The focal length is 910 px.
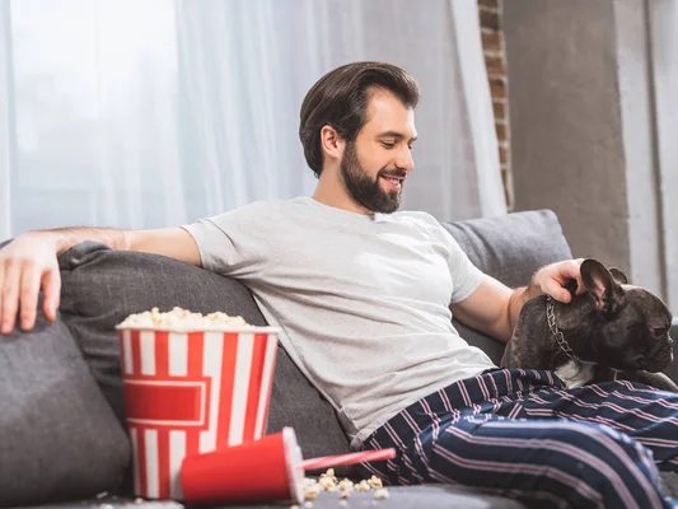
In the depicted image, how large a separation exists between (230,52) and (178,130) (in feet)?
1.09

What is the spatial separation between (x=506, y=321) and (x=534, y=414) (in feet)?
1.79

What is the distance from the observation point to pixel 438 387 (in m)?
1.92

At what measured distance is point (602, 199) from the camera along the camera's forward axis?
3775 millimetres

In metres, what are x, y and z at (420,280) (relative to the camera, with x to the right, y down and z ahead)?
(0.19, 0.06, 2.10)

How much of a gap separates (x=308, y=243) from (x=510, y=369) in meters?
0.52

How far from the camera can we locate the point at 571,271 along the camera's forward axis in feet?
7.40

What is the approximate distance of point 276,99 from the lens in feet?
10.5

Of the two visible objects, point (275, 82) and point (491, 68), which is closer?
point (275, 82)

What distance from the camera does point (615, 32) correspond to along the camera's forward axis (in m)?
3.69

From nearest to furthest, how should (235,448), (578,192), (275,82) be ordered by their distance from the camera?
1. (235,448)
2. (275,82)
3. (578,192)

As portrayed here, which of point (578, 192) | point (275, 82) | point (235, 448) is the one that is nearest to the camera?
point (235, 448)

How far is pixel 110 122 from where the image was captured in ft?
9.05

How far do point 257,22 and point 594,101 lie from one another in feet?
4.92

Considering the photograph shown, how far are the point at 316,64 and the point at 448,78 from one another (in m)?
0.70

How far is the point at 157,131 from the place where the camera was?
2849 mm

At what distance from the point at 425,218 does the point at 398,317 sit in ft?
1.47

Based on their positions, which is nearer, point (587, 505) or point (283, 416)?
point (587, 505)

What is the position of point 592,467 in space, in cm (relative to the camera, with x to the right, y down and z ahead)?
(39, 33, 142)

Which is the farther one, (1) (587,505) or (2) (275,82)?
(2) (275,82)

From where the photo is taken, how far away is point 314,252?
2024 millimetres

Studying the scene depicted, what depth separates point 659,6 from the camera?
12.4ft

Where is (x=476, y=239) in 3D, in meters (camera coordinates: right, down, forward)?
(0.39, -0.04, 2.63)
